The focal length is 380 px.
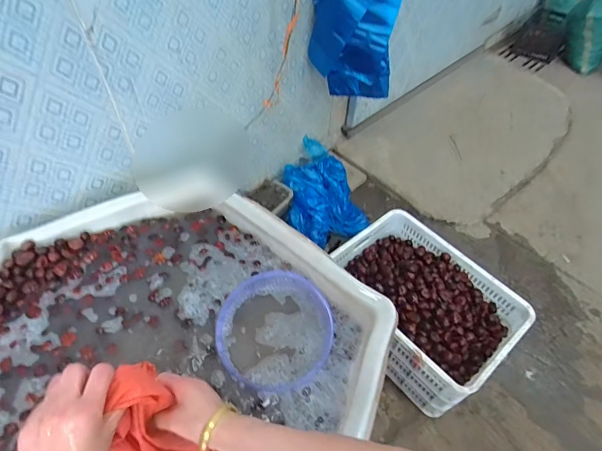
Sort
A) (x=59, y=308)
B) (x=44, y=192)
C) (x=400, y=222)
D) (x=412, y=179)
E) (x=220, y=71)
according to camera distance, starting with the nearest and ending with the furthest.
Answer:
1. (x=59, y=308)
2. (x=44, y=192)
3. (x=220, y=71)
4. (x=400, y=222)
5. (x=412, y=179)

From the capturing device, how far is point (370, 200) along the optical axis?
2039mm

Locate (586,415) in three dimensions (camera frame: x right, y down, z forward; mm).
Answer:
(1077, 718, 1421)

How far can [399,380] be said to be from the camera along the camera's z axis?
4.690 feet

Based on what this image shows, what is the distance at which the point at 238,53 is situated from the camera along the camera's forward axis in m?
1.338

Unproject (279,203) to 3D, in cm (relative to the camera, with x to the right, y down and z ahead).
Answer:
(-10.4, -10.7, 179.0)

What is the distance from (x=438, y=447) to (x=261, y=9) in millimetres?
1649

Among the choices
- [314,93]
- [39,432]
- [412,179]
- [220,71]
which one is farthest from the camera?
[412,179]

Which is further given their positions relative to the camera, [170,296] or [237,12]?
[237,12]

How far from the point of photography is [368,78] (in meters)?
1.529

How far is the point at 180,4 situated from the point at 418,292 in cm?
118.9

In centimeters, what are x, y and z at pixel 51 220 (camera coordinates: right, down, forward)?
(-80.1, -1.6, 120.5)

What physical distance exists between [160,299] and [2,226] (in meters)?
0.557

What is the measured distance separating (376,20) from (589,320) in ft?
5.045

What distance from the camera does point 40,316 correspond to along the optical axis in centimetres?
99.7

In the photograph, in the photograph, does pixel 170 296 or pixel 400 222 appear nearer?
pixel 170 296

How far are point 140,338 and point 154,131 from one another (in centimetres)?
70.9

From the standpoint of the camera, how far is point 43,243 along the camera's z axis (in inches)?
43.70

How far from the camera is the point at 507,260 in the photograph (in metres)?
1.825

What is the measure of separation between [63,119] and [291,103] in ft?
3.126

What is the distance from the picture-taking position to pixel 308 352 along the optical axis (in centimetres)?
94.3

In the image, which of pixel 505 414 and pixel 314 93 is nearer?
pixel 505 414

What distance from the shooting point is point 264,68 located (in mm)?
1468
